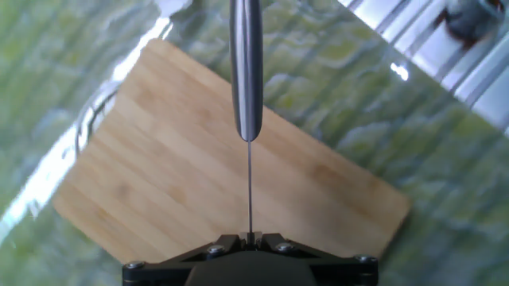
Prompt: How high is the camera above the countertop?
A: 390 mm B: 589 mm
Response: A

